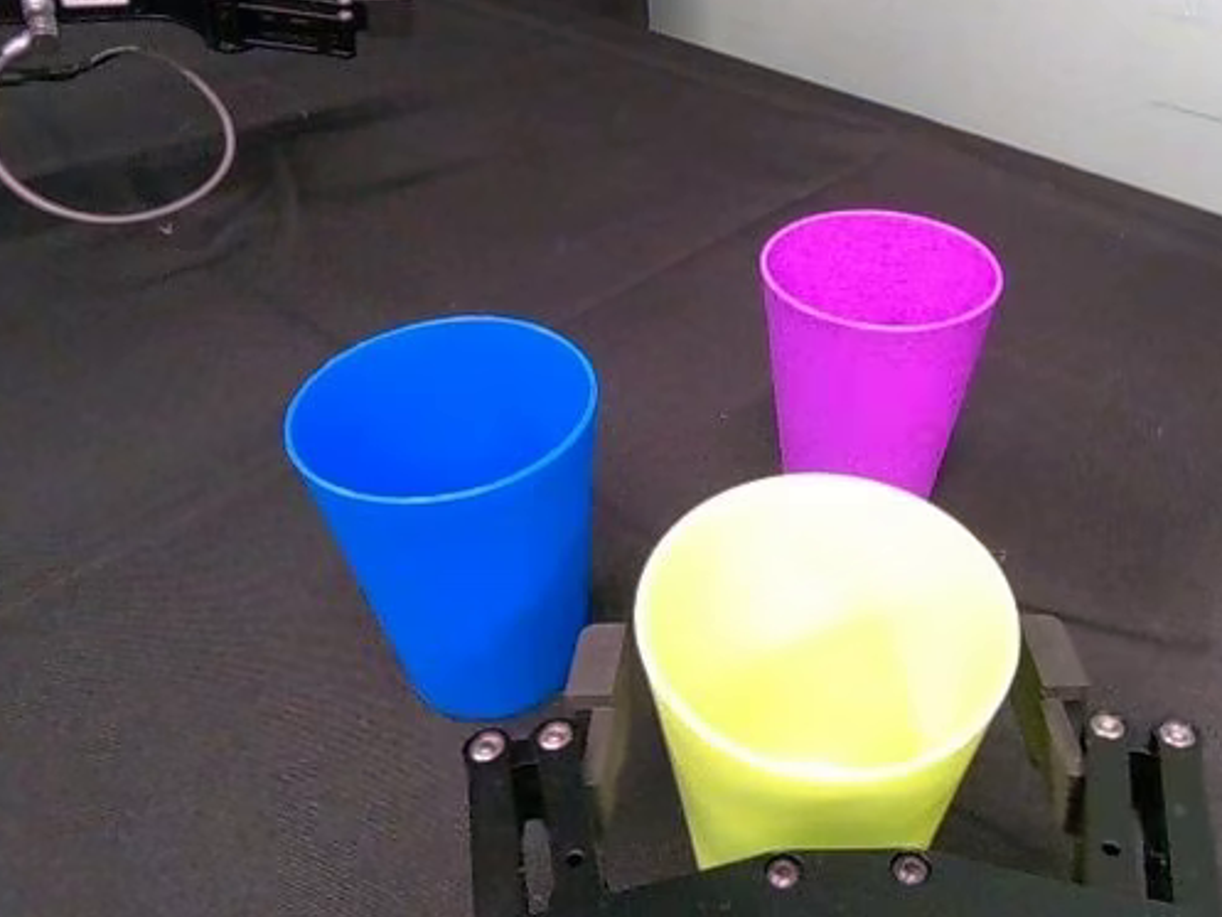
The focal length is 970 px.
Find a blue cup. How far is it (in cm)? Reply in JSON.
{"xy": [441, 438], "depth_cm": 24.3}
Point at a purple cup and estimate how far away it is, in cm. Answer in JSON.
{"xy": [883, 298], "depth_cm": 29.8}
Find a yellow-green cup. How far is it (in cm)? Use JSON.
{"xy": [829, 637], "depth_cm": 18.4}
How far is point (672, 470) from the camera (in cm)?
31.0
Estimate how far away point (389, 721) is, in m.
0.233
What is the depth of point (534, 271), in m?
0.409
